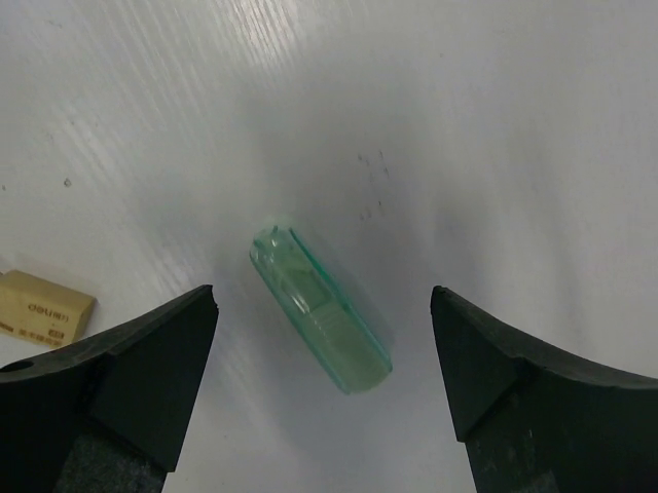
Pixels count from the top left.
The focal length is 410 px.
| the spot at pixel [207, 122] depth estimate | 14 cm. |
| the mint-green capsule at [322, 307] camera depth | 16 cm. |
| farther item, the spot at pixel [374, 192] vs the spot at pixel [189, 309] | The spot at pixel [374, 192]. |
